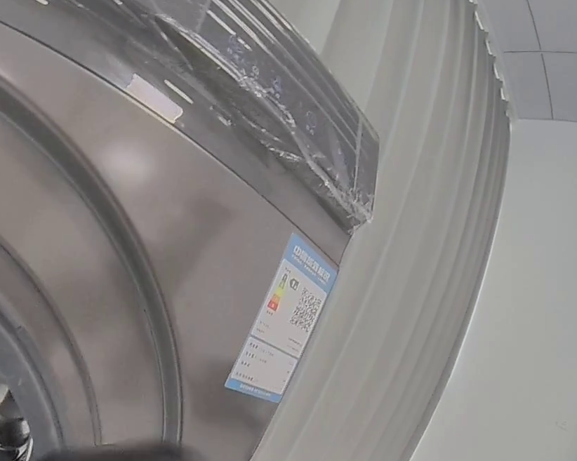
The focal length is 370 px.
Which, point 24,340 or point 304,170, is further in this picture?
point 304,170

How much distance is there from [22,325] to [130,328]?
5.6 centimetres

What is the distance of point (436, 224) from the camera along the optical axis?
1.54 metres

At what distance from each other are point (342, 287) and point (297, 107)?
0.90 m

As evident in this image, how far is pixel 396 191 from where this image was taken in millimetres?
1257

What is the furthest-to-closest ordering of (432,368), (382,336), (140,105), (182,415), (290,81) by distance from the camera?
(432,368) > (382,336) > (290,81) > (182,415) > (140,105)

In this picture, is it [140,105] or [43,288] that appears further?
[140,105]

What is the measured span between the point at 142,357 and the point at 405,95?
129.0 centimetres

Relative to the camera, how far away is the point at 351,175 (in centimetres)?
28.1

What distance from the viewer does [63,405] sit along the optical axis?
5.64 inches

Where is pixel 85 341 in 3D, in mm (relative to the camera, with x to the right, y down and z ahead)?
(-97, 51, 152)

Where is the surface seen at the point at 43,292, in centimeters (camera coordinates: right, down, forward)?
(-10.8, 2.3, 13.8)

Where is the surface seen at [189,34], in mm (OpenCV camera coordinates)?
(-40, -99, 176)

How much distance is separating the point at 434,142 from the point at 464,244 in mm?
631

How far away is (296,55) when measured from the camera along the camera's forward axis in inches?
9.77

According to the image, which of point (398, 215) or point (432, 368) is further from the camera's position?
point (432, 368)

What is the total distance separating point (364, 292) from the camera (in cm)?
118.8

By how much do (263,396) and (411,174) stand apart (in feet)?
3.96

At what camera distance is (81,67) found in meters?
0.14

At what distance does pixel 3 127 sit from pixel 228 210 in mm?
120

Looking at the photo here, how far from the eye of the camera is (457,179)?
1682 mm

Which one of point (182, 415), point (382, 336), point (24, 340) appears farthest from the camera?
point (382, 336)

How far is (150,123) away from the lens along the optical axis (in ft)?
0.55
